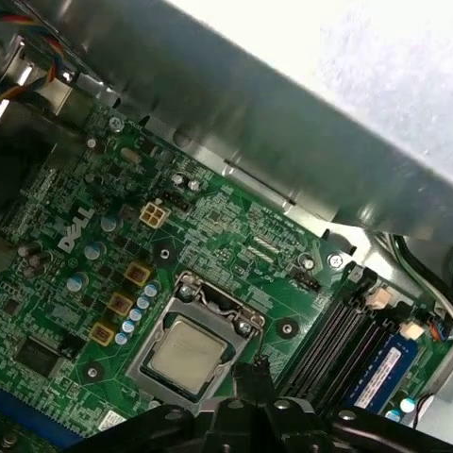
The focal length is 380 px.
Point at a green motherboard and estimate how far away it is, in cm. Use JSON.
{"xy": [107, 230], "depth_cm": 18.8}
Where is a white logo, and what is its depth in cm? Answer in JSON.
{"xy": [75, 230], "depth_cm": 19.5}
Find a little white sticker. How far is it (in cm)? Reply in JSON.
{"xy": [387, 365], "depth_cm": 17.9}
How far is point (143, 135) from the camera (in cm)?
19.2
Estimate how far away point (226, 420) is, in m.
0.09
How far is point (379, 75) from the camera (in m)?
0.05
